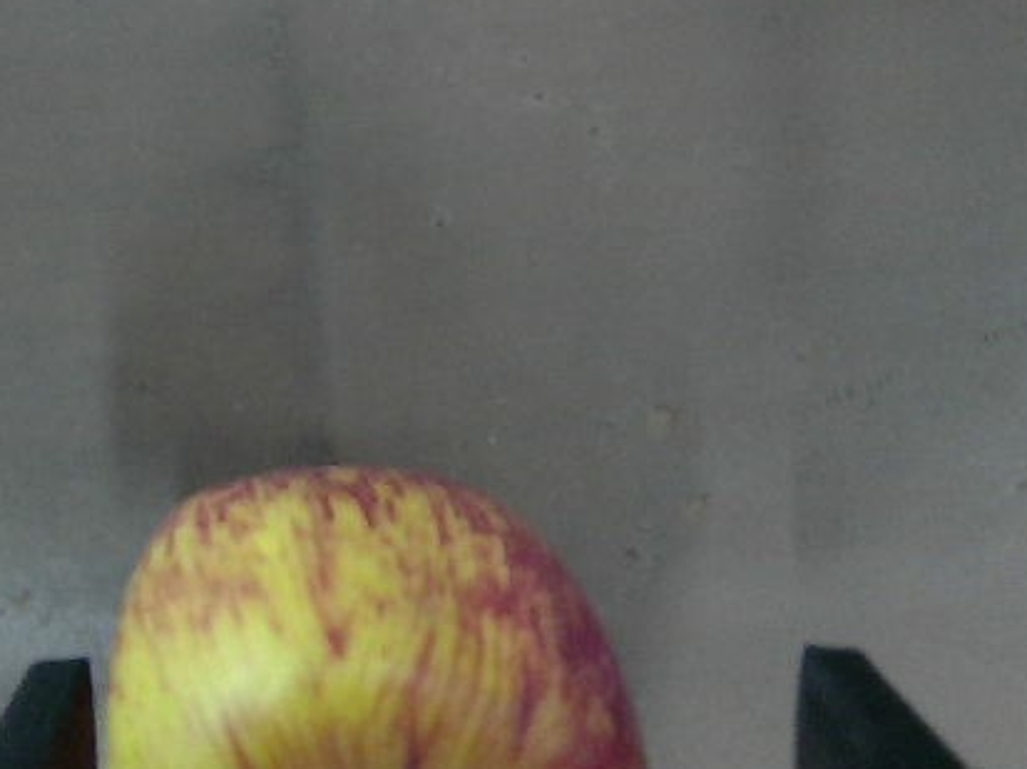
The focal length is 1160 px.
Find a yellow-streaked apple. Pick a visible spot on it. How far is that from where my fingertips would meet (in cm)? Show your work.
Where the fingertips would meet: pixel (438, 686), depth ~ 16.0 cm
Yellow-streaked apple: pixel (361, 670), depth ~ 10.5 cm
Ahead = object depth - fingertip depth = 10.5 - 16.0 = -5.5 cm
Right of the fingertips ~ -1.1 cm
Down from the fingertips ~ -2.1 cm
Straight-line distance = sqrt(ahead**2 + right**2 + down**2) = sqrt((-5.5)**2 + (-1.1)**2 + (-2.1)**2) = 6.0 cm
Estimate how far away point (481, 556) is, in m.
0.121
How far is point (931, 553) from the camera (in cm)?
17.1
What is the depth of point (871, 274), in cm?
17.0
